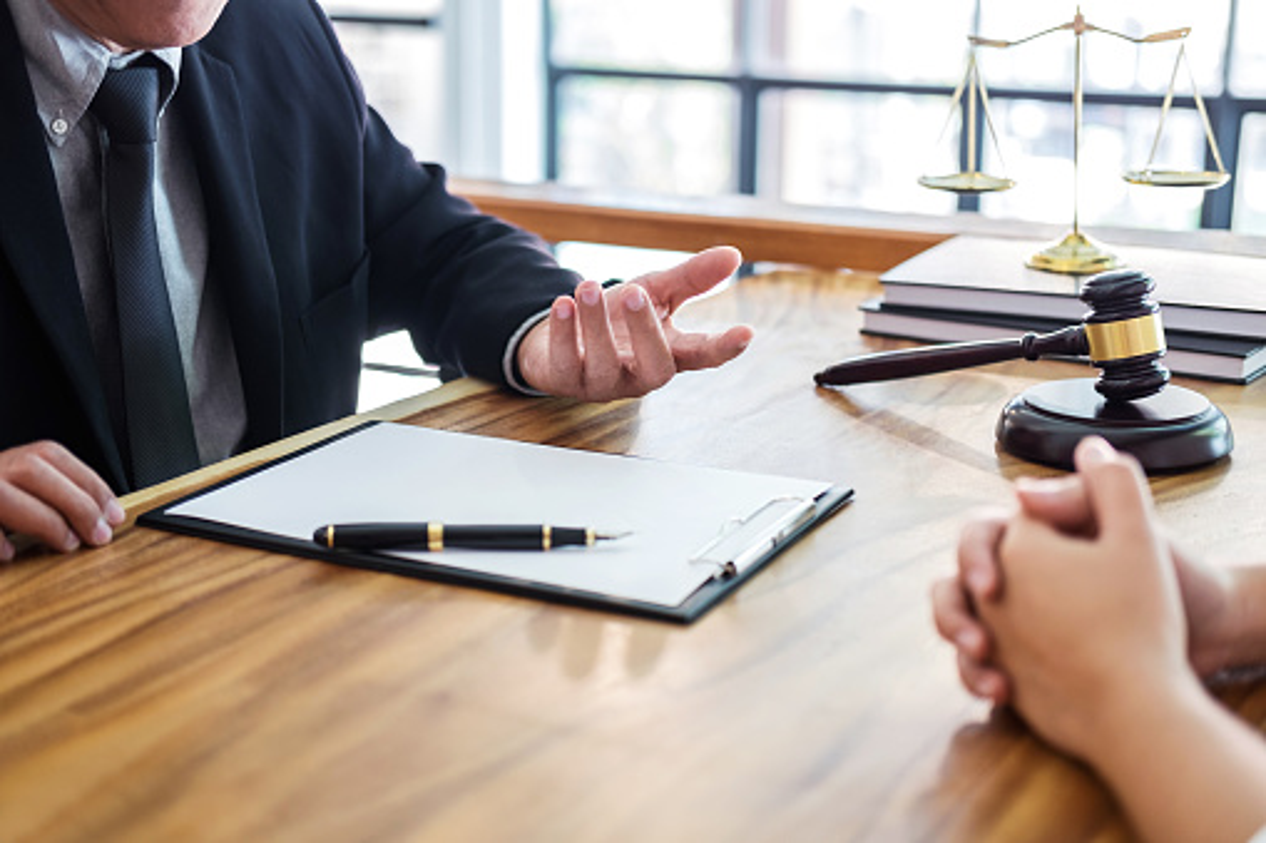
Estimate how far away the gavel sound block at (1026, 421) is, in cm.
120.9
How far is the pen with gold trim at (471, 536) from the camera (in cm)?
98.7
